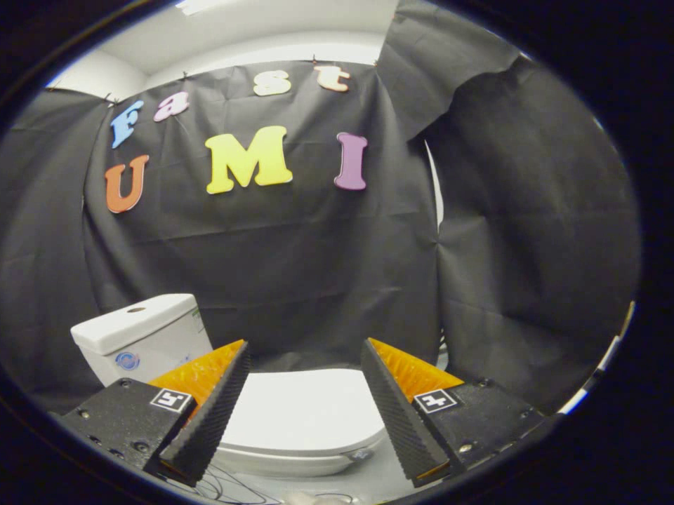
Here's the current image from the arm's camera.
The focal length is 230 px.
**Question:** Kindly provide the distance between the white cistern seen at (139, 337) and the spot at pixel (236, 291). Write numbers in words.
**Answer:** seventy-five centimetres

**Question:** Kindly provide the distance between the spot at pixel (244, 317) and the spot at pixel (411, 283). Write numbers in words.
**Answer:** eighty-five centimetres

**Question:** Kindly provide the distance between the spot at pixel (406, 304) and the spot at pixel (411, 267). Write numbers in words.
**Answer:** twenty-two centimetres

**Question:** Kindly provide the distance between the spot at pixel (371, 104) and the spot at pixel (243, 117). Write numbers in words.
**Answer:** sixty-nine centimetres

